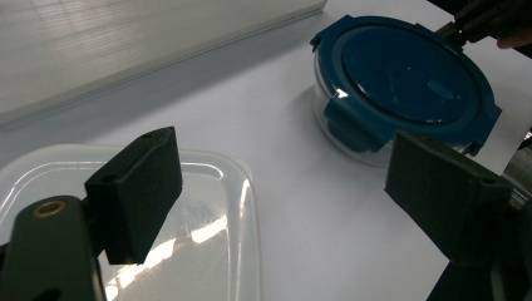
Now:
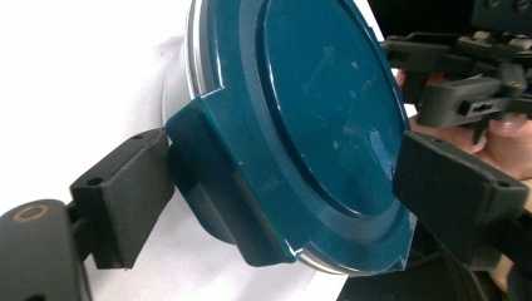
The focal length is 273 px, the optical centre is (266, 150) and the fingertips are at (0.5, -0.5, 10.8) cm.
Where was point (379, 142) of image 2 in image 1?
[437, 85]
